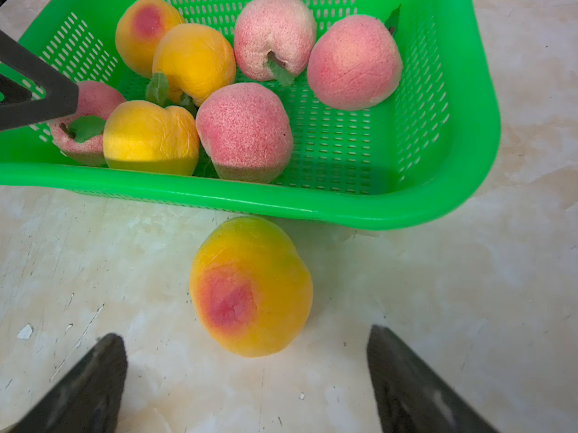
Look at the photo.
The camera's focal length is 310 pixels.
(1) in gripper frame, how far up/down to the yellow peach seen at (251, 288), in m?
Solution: down 0.040m
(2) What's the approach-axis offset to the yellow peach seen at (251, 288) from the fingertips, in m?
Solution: roughly 0.063m
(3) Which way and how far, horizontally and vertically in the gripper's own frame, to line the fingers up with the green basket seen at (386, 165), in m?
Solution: right 0.115m, down 0.022m
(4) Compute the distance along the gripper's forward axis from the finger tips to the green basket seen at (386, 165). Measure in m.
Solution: roughly 0.172m
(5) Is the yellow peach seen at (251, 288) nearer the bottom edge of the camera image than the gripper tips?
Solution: no
